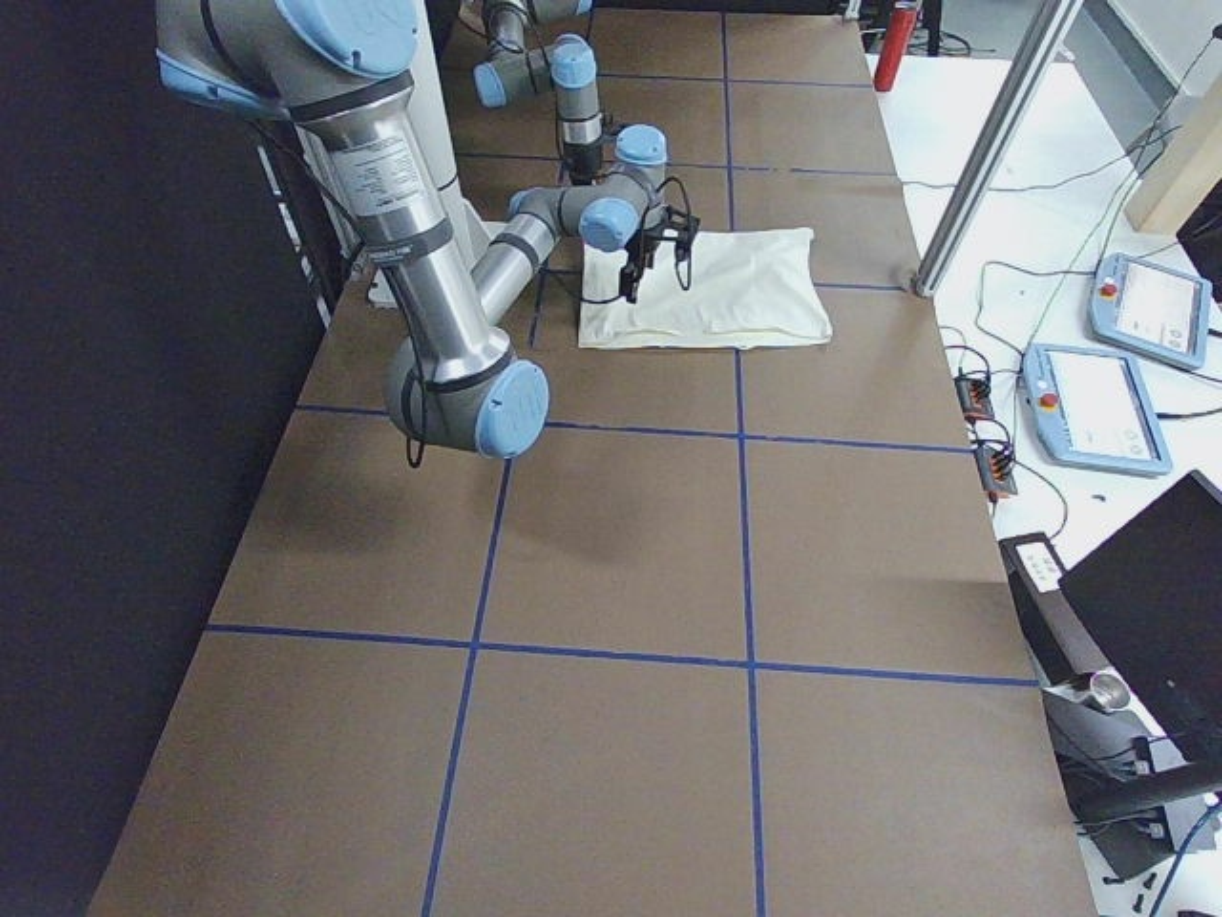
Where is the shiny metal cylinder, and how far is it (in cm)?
(1106, 690), 106.0 cm
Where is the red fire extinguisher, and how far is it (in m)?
(900, 29), 1.957 m
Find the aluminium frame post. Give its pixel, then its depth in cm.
(1049, 29), 101.6 cm
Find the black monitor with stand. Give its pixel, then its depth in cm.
(1150, 595), 87.3 cm
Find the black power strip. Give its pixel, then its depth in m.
(995, 461), 1.283 m
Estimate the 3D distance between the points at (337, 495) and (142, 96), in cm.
60.2
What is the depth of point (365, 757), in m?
0.934
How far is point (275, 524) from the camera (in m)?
1.125
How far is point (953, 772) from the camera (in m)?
0.921
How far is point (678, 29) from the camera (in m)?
2.078
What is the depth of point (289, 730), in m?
0.953
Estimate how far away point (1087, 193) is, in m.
1.805
